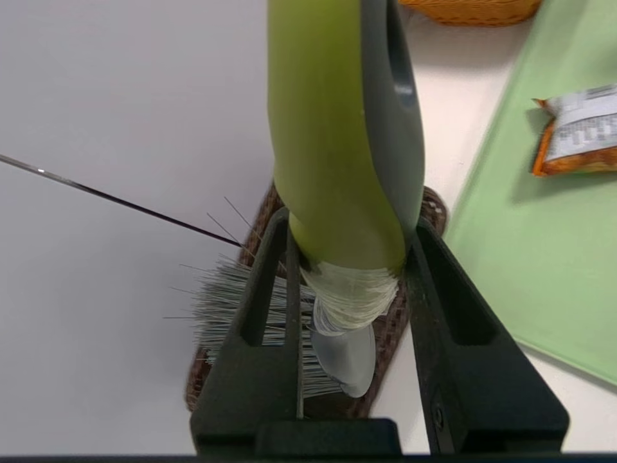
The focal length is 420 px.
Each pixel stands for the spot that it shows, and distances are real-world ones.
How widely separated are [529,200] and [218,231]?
0.312 m

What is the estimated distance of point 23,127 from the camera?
0.293 meters

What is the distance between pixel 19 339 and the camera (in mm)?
327

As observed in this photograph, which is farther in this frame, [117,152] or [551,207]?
[551,207]

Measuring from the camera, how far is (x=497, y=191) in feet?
1.385

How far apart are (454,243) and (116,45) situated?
35.7 centimetres

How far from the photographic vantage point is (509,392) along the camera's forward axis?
67mm

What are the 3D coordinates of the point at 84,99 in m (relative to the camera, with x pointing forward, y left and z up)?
(0.313, 0.168, 0.099)

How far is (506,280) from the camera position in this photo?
1.293ft

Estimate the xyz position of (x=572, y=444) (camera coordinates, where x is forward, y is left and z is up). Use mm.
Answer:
(331, -217, -174)

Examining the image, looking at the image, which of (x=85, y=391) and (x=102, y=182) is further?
(x=85, y=391)

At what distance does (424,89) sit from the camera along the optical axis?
0.510 m

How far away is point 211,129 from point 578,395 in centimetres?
39.4

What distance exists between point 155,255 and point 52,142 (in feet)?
0.418

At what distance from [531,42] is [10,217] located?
0.517 metres

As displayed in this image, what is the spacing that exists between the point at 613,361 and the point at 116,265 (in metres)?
0.423

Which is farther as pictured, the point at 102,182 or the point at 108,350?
the point at 108,350

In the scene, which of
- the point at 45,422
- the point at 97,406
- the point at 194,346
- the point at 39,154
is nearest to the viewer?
the point at 39,154

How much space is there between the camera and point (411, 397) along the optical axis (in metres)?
0.416

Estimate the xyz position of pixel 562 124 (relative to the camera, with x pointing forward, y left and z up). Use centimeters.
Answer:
(35.5, -22.2, 9.3)

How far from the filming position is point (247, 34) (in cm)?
38.3

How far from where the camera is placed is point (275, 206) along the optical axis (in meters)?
0.453

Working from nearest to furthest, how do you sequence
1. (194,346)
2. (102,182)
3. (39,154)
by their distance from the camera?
(39,154) < (102,182) < (194,346)
